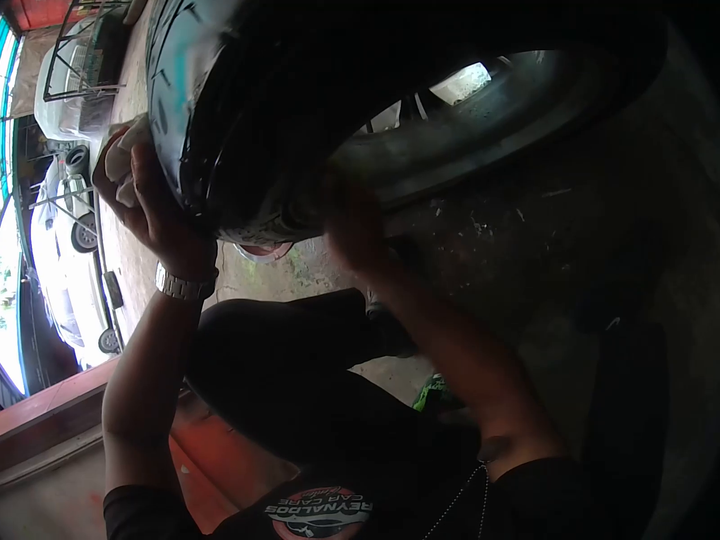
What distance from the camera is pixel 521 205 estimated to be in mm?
490

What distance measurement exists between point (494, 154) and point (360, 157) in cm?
25.6

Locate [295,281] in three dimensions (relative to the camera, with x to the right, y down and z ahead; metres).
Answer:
(-0.201, 0.035, 0.852)

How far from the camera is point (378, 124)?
1.390 feet

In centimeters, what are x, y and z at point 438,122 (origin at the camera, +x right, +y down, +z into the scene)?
(14.2, -25.6, 42.1)

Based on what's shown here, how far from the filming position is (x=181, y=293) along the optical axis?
0.650 ft

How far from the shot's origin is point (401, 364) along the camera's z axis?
2.432 ft

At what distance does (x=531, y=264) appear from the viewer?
1.648 feet

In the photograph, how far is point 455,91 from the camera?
0.398m

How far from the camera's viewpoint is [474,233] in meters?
0.559

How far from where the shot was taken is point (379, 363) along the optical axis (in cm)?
77.3

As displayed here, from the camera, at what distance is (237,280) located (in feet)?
3.339

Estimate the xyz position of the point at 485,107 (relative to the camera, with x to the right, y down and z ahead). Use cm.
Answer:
(21.3, -26.6, 36.6)
